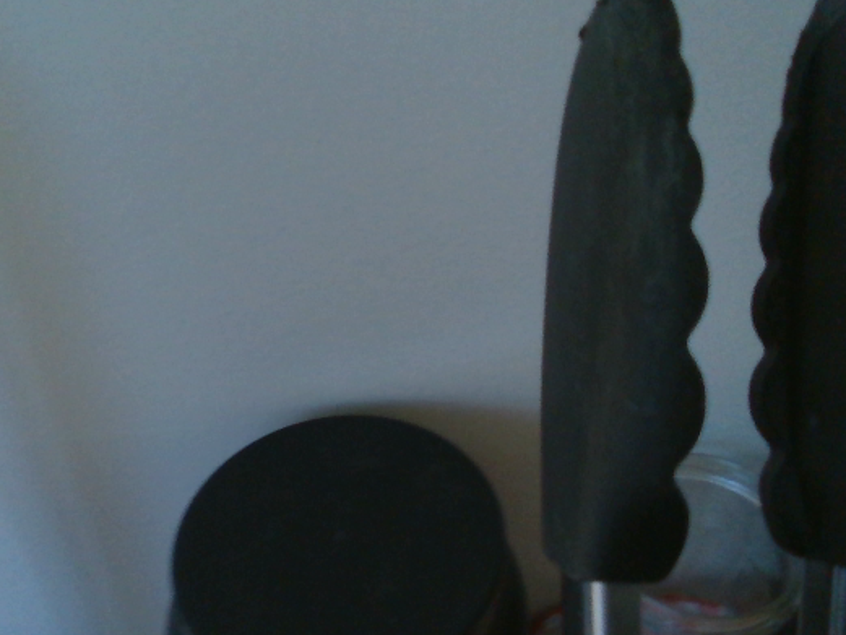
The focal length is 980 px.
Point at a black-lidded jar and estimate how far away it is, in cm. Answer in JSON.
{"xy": [348, 603], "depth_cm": 31.0}
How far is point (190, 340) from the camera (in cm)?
35.1
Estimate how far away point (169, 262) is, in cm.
32.8
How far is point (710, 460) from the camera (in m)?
0.387
